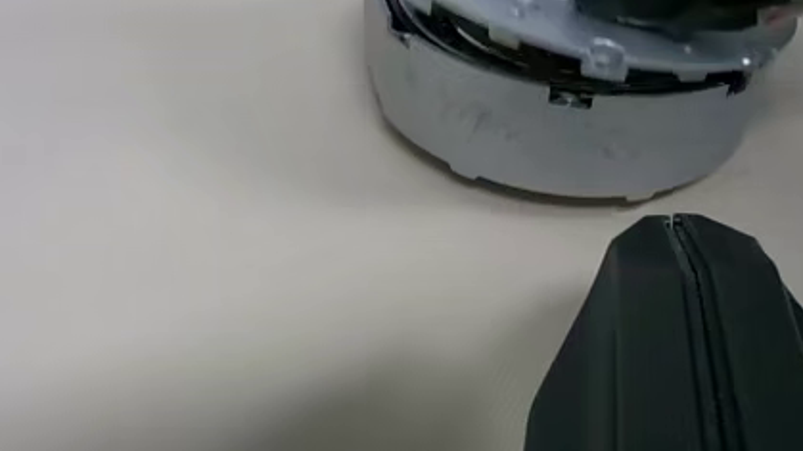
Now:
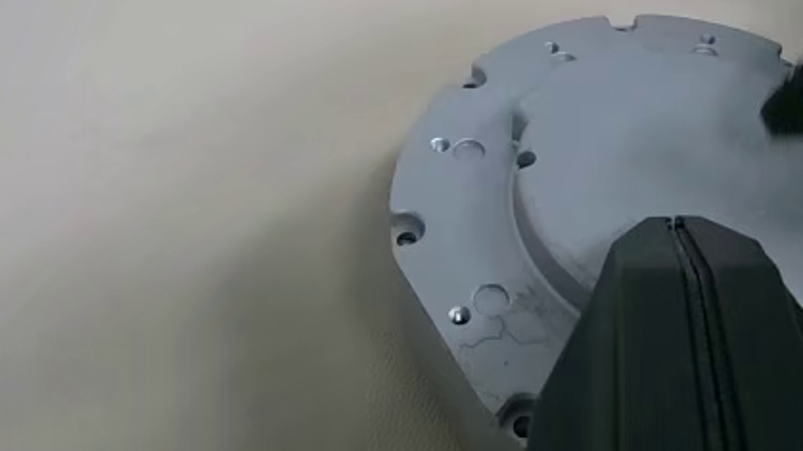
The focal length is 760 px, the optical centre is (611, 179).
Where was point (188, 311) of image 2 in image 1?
[203, 2]
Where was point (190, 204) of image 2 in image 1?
out of view
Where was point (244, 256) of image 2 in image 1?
out of view
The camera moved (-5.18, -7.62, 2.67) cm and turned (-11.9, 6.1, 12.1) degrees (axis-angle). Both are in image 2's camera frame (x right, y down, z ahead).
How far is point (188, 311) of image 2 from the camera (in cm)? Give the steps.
Match in image 1: (203, 2)
Lens distortion: small
Corrected for the turn = (203, 2) rotated by (11.9, -6.1, -12.1) degrees = (10, -79)
Parallax in y = -79 - 311 = -390 px
Pixels from centre = -79 - 179 = -258 px
Depth = (focal length * move down - pixels from centre * move ahead) / parallax = (760 * (-7.62) - (-258) * 2.67) / (-390) = (-5791.2 - (-688.86)) / (-390) = -5102.34 / (-390) = 13.1 cm
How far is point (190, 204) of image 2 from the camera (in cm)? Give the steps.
Match in image 1: out of view, so can't triangulate
Depth by eye: about 14.0 cm
